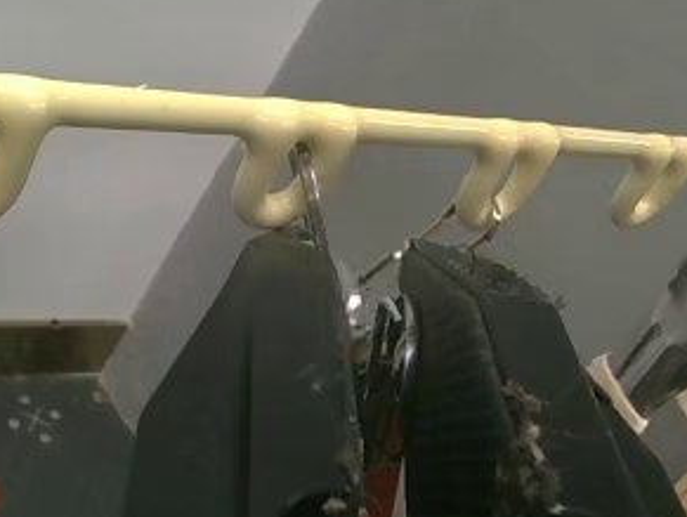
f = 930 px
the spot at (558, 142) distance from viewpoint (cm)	14
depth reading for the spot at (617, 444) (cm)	7
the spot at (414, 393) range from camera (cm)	9
